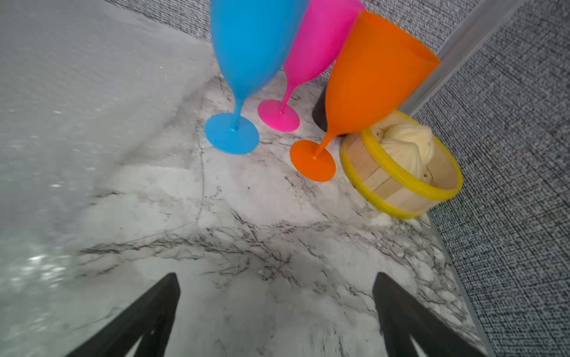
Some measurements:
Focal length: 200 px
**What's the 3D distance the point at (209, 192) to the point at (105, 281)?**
0.105 meters.

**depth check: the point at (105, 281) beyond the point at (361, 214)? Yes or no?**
No.

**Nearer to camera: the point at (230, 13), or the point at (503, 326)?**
The point at (230, 13).

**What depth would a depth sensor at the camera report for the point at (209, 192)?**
0.220 meters.

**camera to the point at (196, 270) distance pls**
0.172 meters.

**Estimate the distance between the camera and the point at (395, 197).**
0.267 meters.

